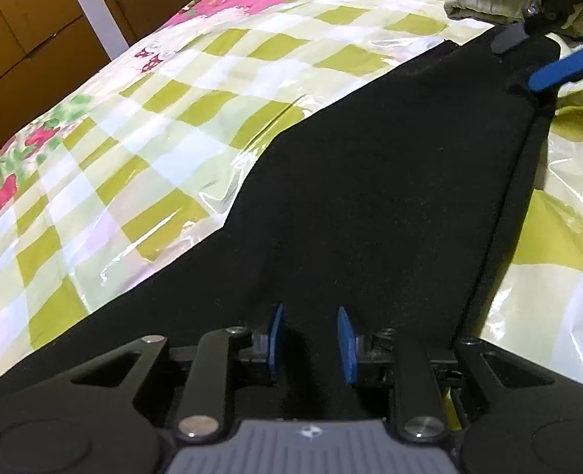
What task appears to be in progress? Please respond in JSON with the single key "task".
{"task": "handling or folding a black garment"}
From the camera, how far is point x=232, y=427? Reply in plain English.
Estimated at 0.064 m.
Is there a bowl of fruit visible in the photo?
No, there is not.
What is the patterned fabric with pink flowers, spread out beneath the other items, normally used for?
Covering a surface, such as a bed
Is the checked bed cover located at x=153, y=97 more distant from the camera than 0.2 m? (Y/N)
Y
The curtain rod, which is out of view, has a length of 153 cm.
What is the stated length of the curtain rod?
The curtain rod is stated to be 153 cm long.
